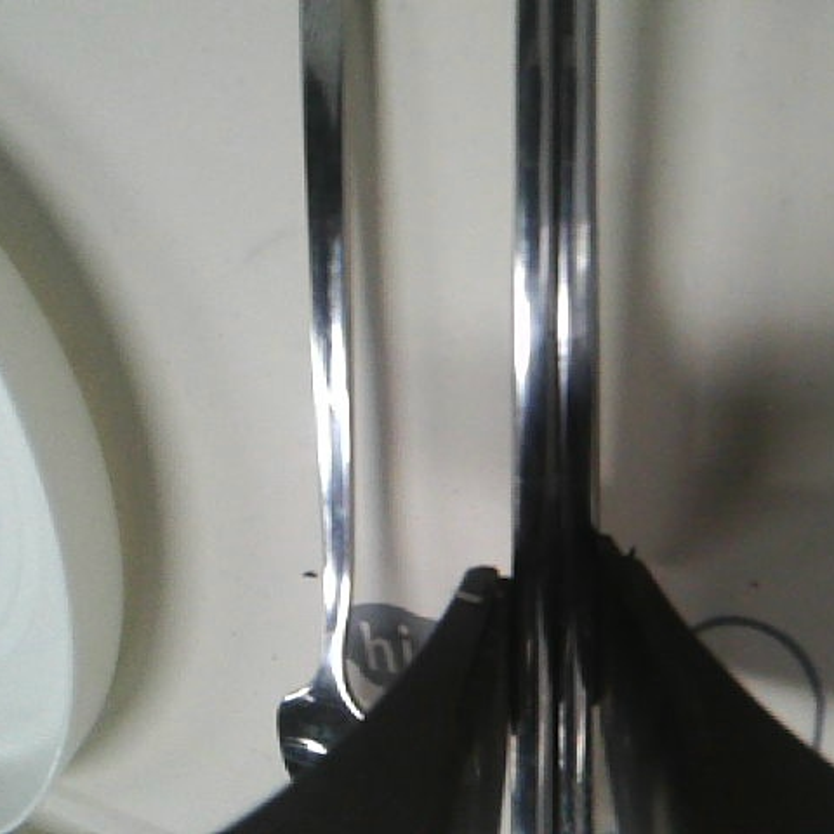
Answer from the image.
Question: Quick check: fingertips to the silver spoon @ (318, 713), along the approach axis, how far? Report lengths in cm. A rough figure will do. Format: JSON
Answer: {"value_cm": 3}

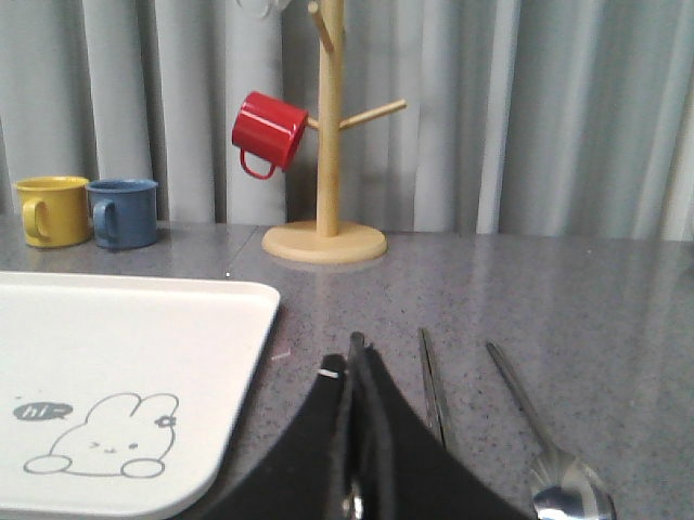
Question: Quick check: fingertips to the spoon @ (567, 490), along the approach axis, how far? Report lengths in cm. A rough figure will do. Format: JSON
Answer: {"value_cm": 10}

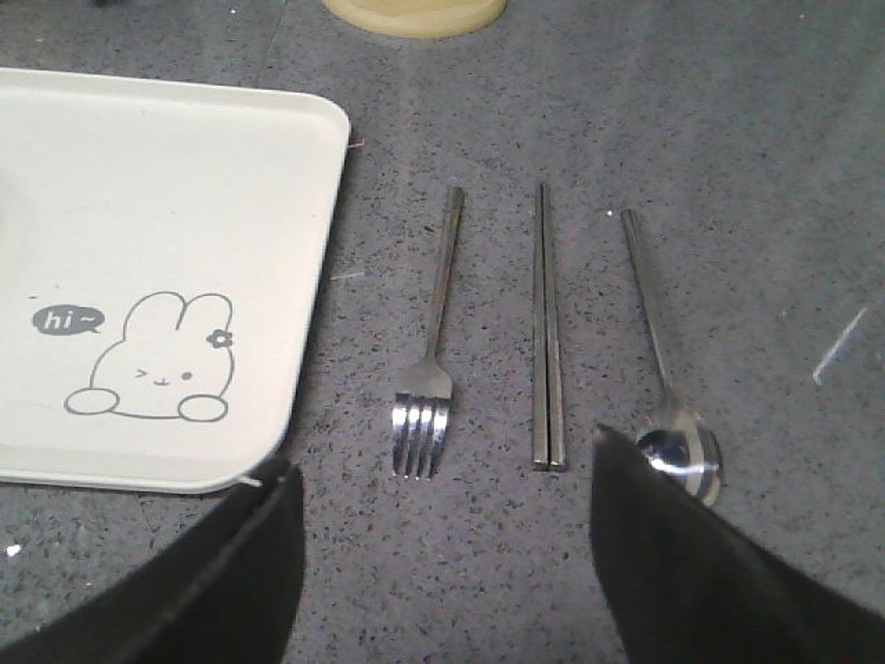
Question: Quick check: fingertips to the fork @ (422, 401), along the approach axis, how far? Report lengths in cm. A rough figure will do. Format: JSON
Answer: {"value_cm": 17}

